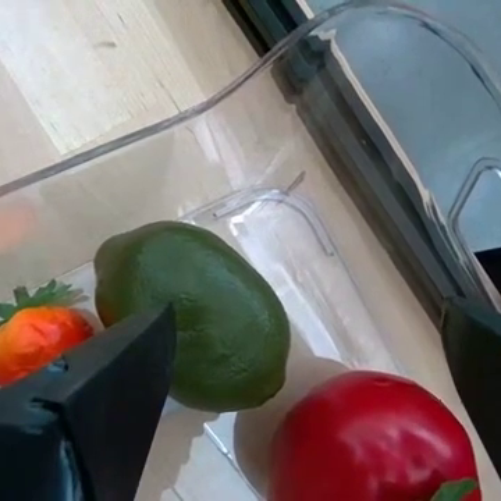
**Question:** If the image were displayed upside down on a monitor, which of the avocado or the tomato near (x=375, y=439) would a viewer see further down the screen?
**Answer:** The avocado.

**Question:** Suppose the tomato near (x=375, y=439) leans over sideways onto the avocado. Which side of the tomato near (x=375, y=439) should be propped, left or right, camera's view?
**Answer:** Left.

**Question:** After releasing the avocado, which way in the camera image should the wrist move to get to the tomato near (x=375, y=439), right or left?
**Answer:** Right.

